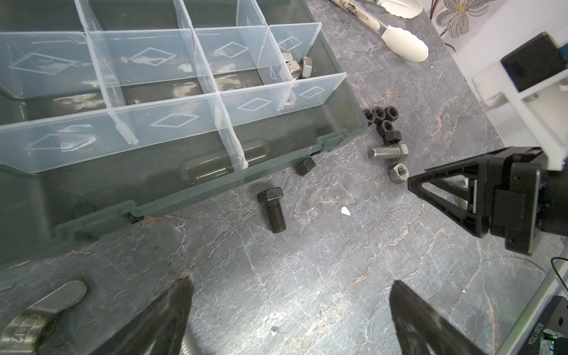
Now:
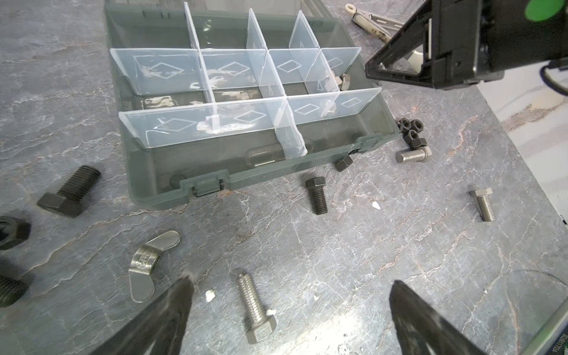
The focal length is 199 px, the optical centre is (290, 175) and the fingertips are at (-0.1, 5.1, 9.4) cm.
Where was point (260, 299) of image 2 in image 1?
[200, 348]
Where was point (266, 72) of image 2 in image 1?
[198, 59]
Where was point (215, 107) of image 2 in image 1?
[114, 114]
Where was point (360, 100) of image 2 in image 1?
[322, 89]
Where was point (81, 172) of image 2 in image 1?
out of view
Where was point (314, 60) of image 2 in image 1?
[263, 41]
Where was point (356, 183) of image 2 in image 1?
[322, 187]
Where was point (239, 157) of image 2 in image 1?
[171, 171]
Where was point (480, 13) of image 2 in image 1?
out of view
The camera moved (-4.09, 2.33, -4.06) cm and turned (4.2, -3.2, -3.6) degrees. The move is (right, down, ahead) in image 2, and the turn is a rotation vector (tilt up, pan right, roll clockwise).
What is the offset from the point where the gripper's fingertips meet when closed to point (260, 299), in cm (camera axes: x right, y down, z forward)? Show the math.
Match in image 1: (200, 348)
Lens distortion: small
With the camera's turn undone = (200, 348) rotated by (-4.2, 3.2, 3.6) degrees = (196, 364)
Parallax in y = 364 - 299 = 65 px
Pixels from centre = 364 - 175 = 189 px
Depth = (focal length * move down - pixels from centre * move ahead) / parallax = (199 * 2.33 - 189 * (-4.06)) / 65 = (463.67 - (-767.34)) / 65 = 1231.01 / 65 = 18.9 cm
Right of the camera ≈ -2.9 cm
Down from the camera ≈ 11.0 cm
From the fingertips = (right, down, depth) - fingertips = (-2.9, 11.0, 18.9) - (-0.1, 5.1, 9.4) = (-2.8, 5.9, 9.5) cm
If I closed now, would that point be between the fingertips? no
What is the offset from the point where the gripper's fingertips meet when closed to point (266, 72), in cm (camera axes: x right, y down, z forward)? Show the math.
Match in image 1: (198, 59)
Lens distortion: small
With the camera's turn undone = (198, 59) rotated by (-4.2, 3.2, 3.6) degrees = (221, 75)
Parallax in x = 221 - 266 = -45 px
Pixels from centre = 221 - 290 = -69 px
Depth = (focal length * move right - pixels from centre * move ahead) / parallax = (199 * (-4.09) - (-69) * (-4.06)) / (-45) = (-813.91 - 280.14) / (-45) = -1094.05 / (-45) = 24.3 cm
Right of the camera ≈ -2.9 cm
Down from the camera ≈ -11.8 cm
From the fingertips = (right, down, depth) - fingertips = (-2.9, -11.8, 24.3) - (-0.1, 5.1, 9.4) = (-2.8, -16.9, 14.9) cm
If I closed now, would that point be between the fingertips? no
